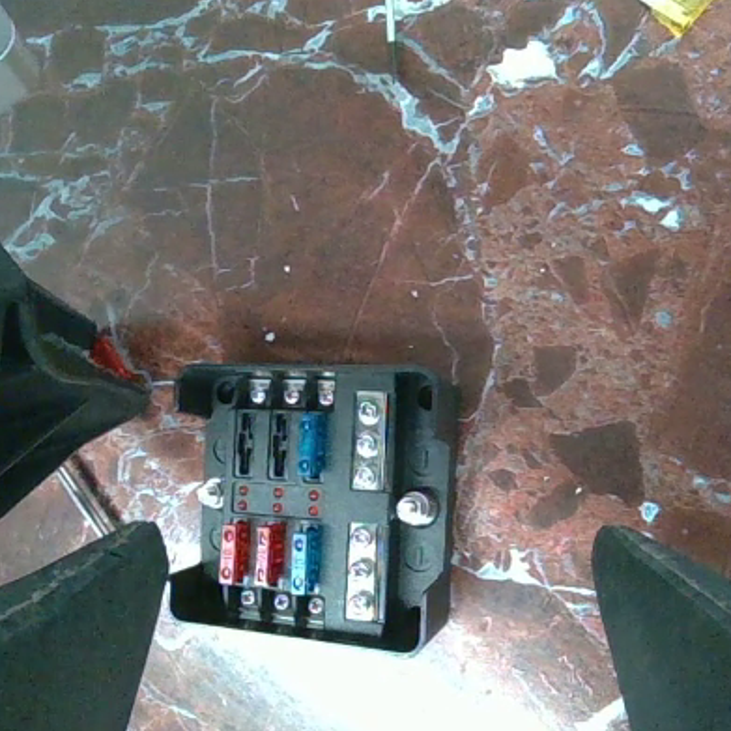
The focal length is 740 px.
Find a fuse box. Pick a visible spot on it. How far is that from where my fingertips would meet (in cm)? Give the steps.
Where the fingertips would meet: at (354, 538), depth ~ 14.9 cm
Fuse box: at (329, 460), depth ~ 22.9 cm
Forward = object depth - fingertip depth = 22.9 - 14.9 = 8.0 cm
Right of the fingertips ~ -1.1 cm
Down from the fingertips ~ -1.4 cm
Distance = sqrt(forward**2 + right**2 + down**2) = sqrt(8.0**2 + (-1.1)**2 + (-1.4)**2) = 8.2 cm
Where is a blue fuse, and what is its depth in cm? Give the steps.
Position in the image: (305, 544)
Edges: (303, 594), (307, 528)
Size in pixels = sqrt((307 - 303)**2 + (594 - 528)**2) = 66 px
Actual size ~ 2.0 cm
Distance = focal length * actual size / size in pixels = 740 * 2.0 / 66 = 22.4 cm
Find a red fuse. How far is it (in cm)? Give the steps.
Position in the image: (234, 537)
Edges: (233, 584), (236, 522)
Size in pixels = sqrt((236 - 233)**2 + (584 - 522)**2) = 62 px
Actual size ~ 1.9 cm
Distance = focal length * actual size / size in pixels = 740 * 1.9 / 62 = 22.7 cm
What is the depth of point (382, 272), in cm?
25.0
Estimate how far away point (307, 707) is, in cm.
25.7
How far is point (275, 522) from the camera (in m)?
0.234
